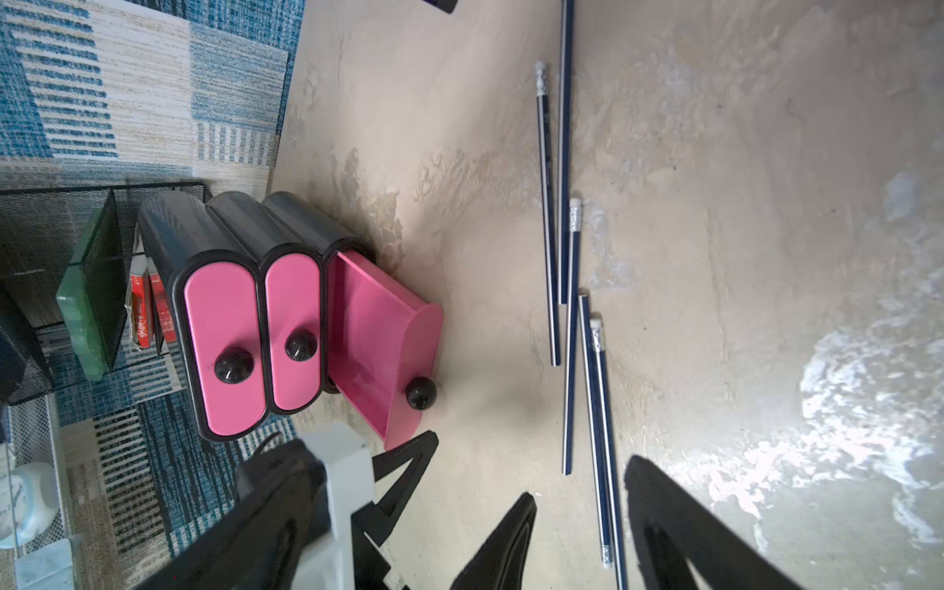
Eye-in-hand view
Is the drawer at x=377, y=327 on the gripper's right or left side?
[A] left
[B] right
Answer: [A]
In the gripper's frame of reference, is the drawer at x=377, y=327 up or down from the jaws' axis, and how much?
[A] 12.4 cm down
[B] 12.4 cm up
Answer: [A]
